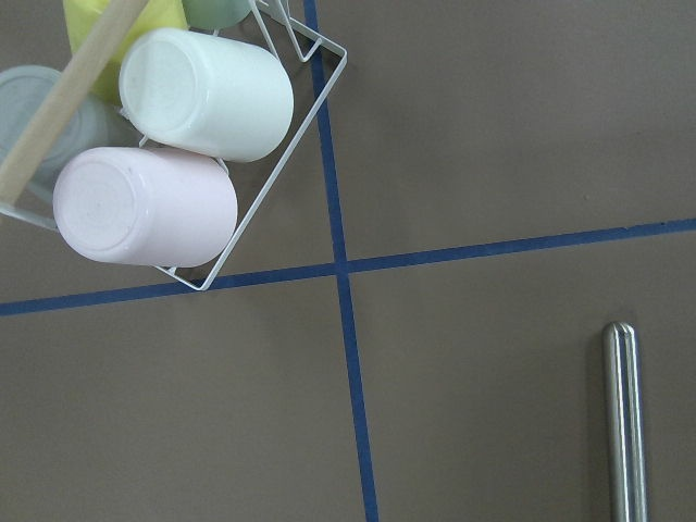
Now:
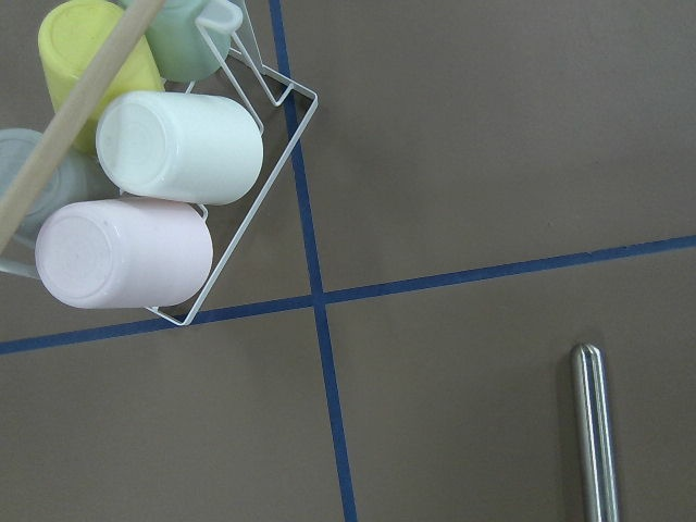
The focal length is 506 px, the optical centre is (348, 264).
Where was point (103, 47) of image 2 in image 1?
out of view
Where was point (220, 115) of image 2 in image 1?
[251, 62]
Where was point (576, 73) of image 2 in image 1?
[620, 38]
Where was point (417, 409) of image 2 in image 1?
[441, 384]
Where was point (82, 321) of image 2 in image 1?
[94, 282]
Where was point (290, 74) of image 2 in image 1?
[318, 29]
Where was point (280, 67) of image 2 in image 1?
[307, 22]
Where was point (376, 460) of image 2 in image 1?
[397, 435]
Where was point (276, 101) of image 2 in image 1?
[303, 57]
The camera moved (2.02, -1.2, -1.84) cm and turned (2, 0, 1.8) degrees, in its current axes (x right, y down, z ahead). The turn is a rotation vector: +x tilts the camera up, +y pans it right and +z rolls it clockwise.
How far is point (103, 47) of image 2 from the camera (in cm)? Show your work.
In image 1: out of view, so can't triangulate
Estimated depth ~ 26.9 cm
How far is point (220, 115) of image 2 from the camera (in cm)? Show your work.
In image 1: (251, 62)
Lens distortion: small
Corrected for the turn = (251, 62) rotated by (-2, 0, -1.8) degrees = (246, 85)
Shift in y = 85 - 115 = -30 px
Pixels from centre = 85 - 264 = -179 px
Depth = (focal length * move down - pixels from centre * move ahead) / shift = (506 * (-1.2) - (-179) * (-1.84)) / (-30) = (-607.2 - 329.36) / (-30) = -936.56 / (-30) = 31.2 cm
